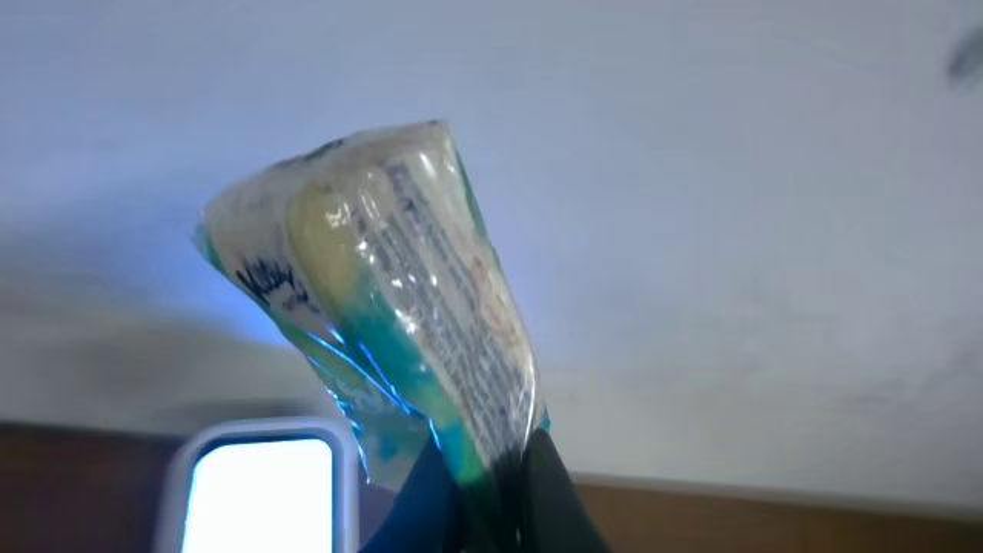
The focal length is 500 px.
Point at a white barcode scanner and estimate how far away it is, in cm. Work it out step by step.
Pixel: (261, 486)
Endpoints: (166, 485), (357, 485)
Span in the image = 357 − 166 = 191 px
Actual span ≈ 9.3 cm
Depth = focal length × actual span ÷ span in the image = 500 × 9.3 ÷ 191 = 24.3 cm
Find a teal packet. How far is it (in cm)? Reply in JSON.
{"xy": [346, 237], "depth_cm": 6.6}
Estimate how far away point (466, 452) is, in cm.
7.4
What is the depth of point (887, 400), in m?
0.325
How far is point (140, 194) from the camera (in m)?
0.211
